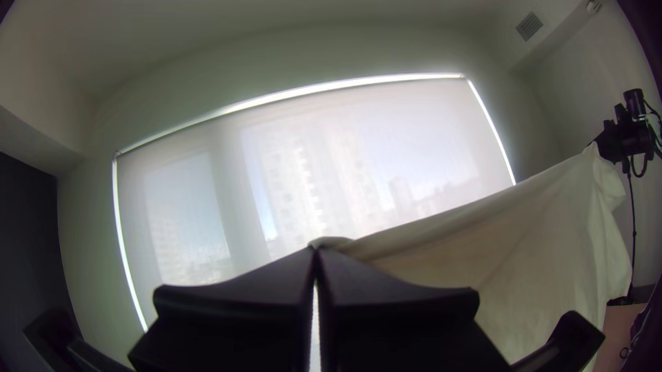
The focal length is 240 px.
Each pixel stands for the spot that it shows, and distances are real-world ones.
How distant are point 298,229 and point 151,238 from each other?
64.9cm

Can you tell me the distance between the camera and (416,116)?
3.176ft

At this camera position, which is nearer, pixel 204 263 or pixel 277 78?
pixel 204 263

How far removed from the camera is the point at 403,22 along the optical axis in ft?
3.566

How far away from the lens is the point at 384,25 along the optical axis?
1.073 m

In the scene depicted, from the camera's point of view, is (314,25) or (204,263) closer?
(204,263)

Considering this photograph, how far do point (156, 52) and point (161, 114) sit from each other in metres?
0.402

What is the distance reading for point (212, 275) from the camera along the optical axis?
82.1 cm

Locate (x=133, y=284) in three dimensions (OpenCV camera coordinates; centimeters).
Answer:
(-82.8, 42.9, 79.3)

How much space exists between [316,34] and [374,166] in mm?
766

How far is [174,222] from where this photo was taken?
0.857 metres

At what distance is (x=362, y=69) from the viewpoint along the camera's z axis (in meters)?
1.002

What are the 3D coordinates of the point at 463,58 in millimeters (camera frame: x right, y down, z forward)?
(894, -794, 1051)

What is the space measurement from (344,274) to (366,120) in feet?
3.177

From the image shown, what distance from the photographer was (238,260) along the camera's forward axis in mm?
837

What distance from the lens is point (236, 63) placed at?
3.295 feet

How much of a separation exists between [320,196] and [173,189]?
62.0 cm

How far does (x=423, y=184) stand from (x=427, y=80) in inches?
21.81

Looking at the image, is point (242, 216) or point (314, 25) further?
point (314, 25)

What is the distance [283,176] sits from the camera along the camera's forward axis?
0.901 m

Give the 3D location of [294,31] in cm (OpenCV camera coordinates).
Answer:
(-10.3, -84.2, 105.0)
